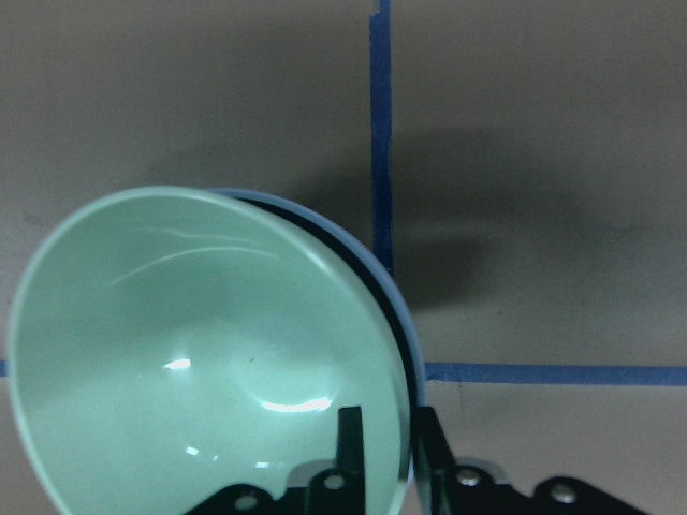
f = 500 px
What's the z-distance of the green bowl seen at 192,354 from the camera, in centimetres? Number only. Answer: 21.2
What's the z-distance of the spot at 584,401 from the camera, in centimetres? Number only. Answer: 25.1
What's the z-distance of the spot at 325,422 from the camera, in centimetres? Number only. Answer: 20.8
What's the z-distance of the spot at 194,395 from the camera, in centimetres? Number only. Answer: 21.1
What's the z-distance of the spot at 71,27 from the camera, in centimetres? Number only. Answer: 24.3
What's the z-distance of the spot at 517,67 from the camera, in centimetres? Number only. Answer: 22.8
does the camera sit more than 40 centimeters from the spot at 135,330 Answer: no
